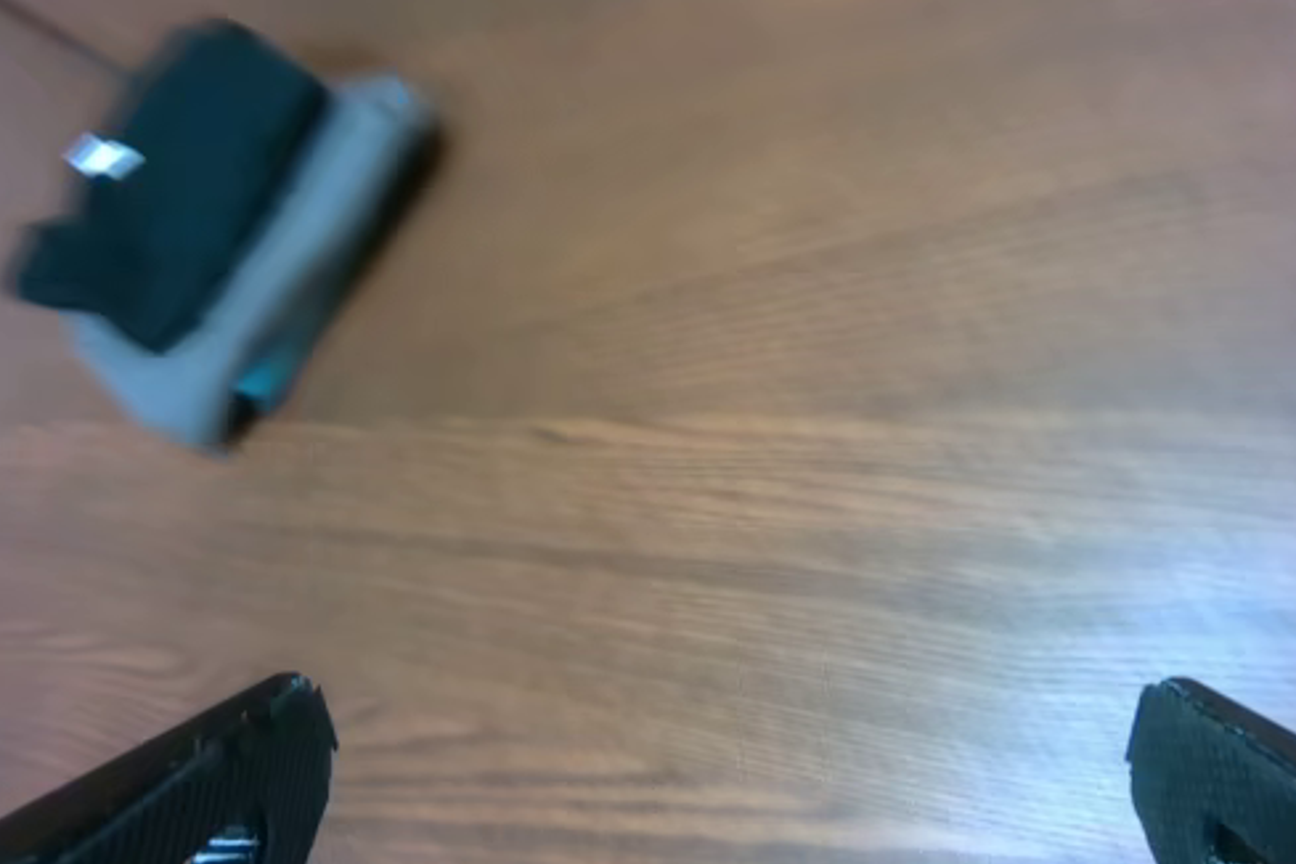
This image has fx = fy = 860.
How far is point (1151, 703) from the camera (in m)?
0.092
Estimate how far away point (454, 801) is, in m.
0.399
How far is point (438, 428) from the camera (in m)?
0.521
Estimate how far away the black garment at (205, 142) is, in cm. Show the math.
Actual size ≈ 22.4 cm
Edges: (90, 312), (269, 49)
Size in pixels = √((269 - 90)² + (312 - 49)²) = 318 px
Depth = focal length × actual size / size in pixels = 860 × 22.4 / 318 = 60.6 cm
